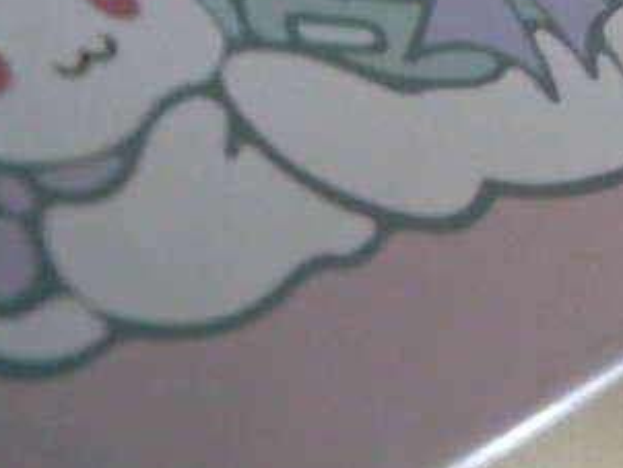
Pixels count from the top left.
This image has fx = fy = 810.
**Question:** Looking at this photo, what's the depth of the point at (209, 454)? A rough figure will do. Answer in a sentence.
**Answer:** It's about 4 cm away.

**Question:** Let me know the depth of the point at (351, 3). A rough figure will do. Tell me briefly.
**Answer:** Estimated at 5 cm.

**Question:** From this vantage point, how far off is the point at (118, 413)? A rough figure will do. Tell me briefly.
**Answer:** 4 cm, roughly.

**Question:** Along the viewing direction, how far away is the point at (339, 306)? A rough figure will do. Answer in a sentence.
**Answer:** The point at (339, 306) sits about 5 cm away.

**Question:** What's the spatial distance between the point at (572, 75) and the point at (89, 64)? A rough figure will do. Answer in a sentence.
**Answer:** I'd say 3 cm.

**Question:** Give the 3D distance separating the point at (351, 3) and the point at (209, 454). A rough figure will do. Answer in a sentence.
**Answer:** They're about 3 cm apart.

